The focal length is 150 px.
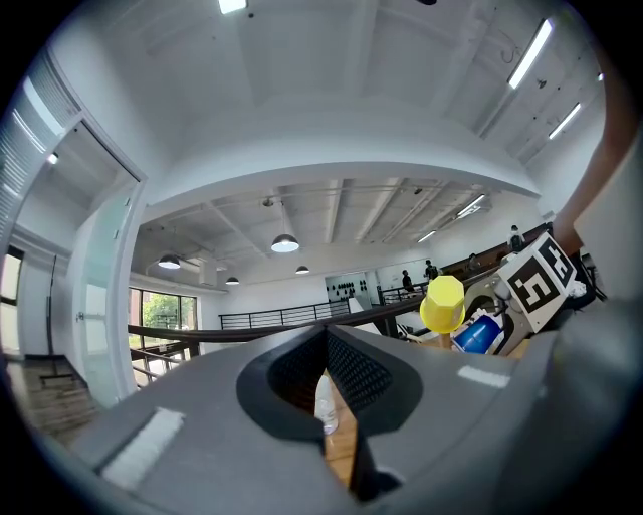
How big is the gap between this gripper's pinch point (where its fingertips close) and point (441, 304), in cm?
14.5

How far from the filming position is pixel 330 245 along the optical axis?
287.81 inches

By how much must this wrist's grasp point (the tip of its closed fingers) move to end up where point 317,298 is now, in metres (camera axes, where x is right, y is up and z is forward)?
(-0.264, -2.009, 6.603)

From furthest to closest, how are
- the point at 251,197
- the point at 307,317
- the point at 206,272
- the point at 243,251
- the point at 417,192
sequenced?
the point at 307,317 → the point at 243,251 → the point at 206,272 → the point at 251,197 → the point at 417,192

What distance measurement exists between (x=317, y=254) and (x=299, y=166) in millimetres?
6078

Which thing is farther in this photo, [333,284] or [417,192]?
[333,284]

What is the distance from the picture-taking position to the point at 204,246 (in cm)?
459.9

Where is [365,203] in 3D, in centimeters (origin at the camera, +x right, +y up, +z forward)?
(132.2, 157.2, 459.7)

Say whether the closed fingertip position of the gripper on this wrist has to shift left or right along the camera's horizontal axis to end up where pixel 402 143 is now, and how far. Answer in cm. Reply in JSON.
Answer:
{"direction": "right", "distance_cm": 85.8}

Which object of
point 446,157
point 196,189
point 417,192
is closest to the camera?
point 196,189

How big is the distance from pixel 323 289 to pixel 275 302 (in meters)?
2.24

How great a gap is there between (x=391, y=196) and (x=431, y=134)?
8.023 feet

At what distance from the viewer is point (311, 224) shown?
5328 mm

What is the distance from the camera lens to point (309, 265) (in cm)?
703.5

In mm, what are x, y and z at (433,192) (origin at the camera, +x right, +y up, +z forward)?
(3255, 1791, 3734)

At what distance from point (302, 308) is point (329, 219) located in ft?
13.40

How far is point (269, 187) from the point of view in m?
1.31

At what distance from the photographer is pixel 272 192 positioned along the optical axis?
3.30 metres

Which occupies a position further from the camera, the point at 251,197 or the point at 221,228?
the point at 221,228

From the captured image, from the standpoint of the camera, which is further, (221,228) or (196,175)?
(221,228)

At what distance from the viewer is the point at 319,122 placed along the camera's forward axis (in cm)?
140.5

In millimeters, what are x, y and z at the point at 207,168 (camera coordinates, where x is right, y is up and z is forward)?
(-1140, 831, 1154)

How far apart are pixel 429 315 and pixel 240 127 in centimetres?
233.4

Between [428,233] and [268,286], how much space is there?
7716 mm

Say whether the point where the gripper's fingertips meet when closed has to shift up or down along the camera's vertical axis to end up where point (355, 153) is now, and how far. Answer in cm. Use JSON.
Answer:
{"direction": "up", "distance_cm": 96.9}

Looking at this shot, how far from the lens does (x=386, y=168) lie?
4.218ft

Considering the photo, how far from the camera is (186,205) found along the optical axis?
1.19 metres
